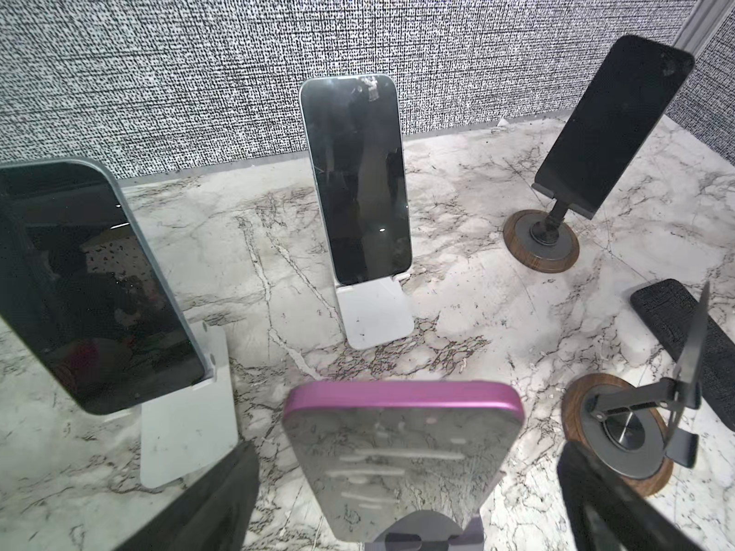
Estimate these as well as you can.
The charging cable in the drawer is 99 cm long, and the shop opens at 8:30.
1. What is the depth value of the spot at pixel (x=279, y=331)? Measure in mm. No need to be exact.
Looks like 301 mm.
2. Measure the straight-line distance from the spot at pixel (x=279, y=331) to the spot at pixel (x=70, y=350). Measure in mm. No need to be exact.
approx 134 mm
3. Between the spot at pixel (x=72, y=327) and the purple phone at (x=402, y=453), how far is it? Measure in mm. No need to be exact.
Roughly 210 mm.
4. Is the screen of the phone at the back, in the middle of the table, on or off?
Off
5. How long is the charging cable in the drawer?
The charging cable in the drawer is 99 cm long.
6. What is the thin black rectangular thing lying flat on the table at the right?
It looks like a phone or a phone case lying flat on the table.
7. For this photo, is the spot at pixel (x=147, y=208) or the purple phone at (x=402, y=453) closer to the camera?
The nearer one is the purple phone at (x=402, y=453).
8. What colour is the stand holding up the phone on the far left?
White
